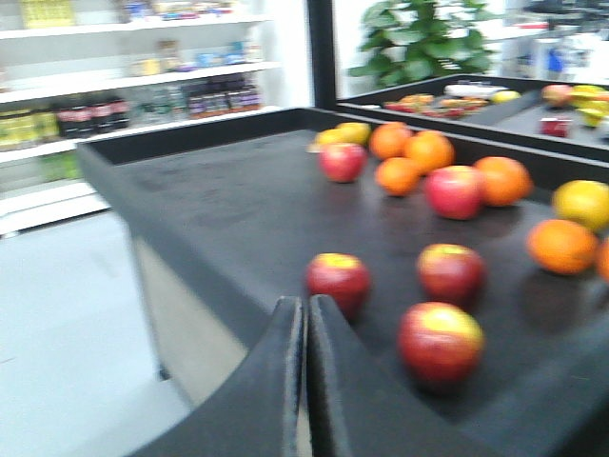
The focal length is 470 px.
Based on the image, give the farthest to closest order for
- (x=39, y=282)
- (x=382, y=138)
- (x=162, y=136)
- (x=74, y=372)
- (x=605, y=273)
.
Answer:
1. (x=39, y=282)
2. (x=74, y=372)
3. (x=162, y=136)
4. (x=382, y=138)
5. (x=605, y=273)

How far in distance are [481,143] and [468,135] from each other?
0.152 m

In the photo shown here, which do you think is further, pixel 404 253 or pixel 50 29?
pixel 50 29

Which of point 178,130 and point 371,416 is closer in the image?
point 371,416

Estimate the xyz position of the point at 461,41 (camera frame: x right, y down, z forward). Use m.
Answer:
(0.903, -0.981, 2.683)

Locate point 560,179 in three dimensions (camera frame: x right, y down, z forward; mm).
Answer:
(501, -68, 919)

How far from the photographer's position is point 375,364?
3.34 inches

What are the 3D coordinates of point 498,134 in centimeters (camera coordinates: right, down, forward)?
(46.3, -18.9, 112.0)

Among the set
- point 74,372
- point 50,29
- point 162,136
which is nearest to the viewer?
point 162,136

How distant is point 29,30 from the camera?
2450mm

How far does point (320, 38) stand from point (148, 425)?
1.231 m

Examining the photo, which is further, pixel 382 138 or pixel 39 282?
pixel 39 282

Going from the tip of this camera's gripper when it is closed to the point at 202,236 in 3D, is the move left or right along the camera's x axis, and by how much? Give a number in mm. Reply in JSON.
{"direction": "left", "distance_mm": 176}

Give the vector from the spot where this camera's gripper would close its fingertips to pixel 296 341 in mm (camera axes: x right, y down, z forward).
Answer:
(-1, -5, -27)

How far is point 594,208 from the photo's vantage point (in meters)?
0.719

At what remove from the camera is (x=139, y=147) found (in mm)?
1290

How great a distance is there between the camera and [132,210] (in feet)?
2.825

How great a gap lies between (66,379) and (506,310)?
55.29 inches

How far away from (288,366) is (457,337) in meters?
0.380

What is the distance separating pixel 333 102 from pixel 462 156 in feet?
1.909

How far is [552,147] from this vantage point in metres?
1.020

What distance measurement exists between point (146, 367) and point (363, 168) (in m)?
0.965

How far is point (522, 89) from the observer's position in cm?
175.6

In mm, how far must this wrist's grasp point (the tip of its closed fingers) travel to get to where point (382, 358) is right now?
420

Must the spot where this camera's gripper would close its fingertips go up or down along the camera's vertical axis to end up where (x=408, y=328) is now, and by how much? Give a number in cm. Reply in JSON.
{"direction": "down", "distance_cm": 7.9}

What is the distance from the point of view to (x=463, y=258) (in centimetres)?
54.7

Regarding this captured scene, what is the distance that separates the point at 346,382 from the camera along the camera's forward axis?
0.079m
